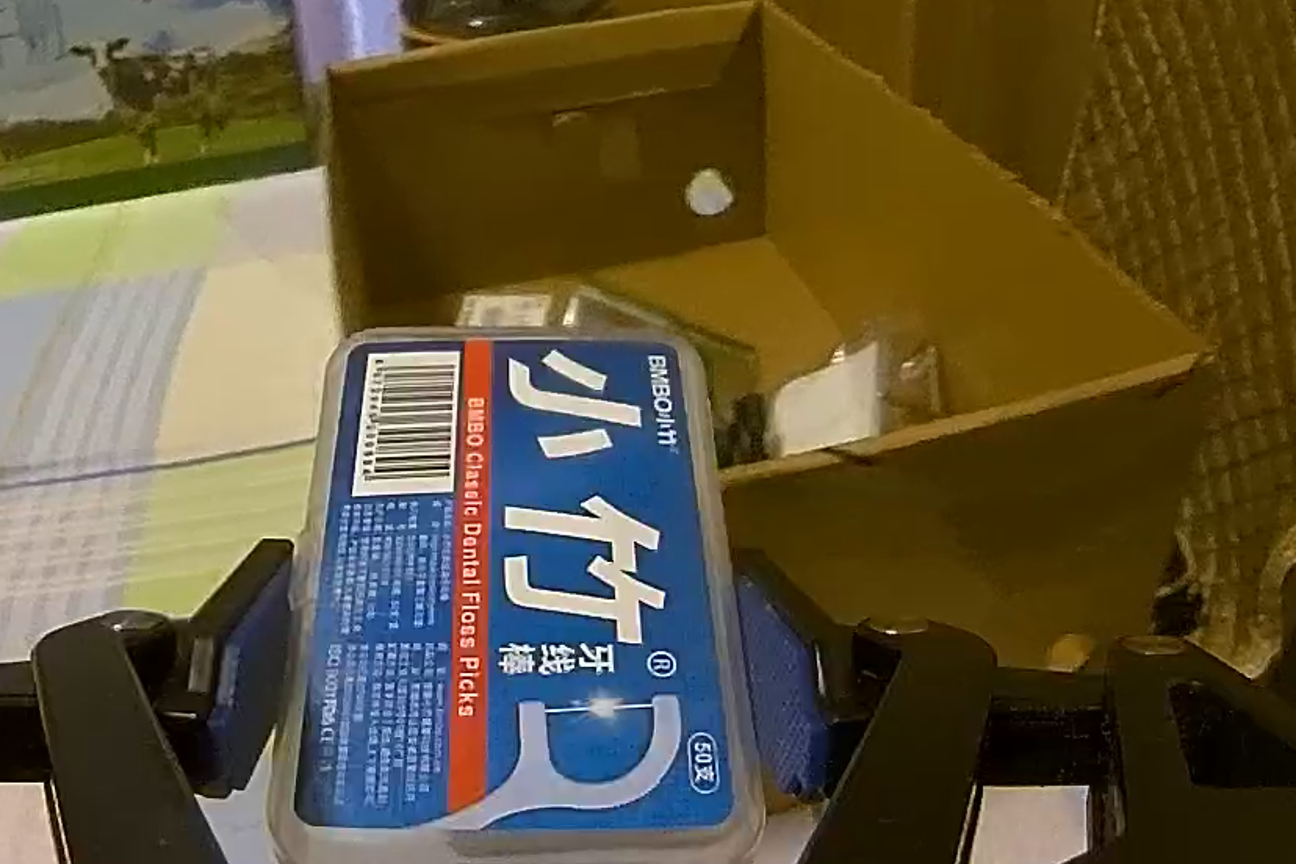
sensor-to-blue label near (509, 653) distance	0.116 m.
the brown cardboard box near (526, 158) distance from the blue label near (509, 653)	0.441 m.
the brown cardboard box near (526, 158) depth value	0.546 m.
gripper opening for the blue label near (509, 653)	0.043 m.
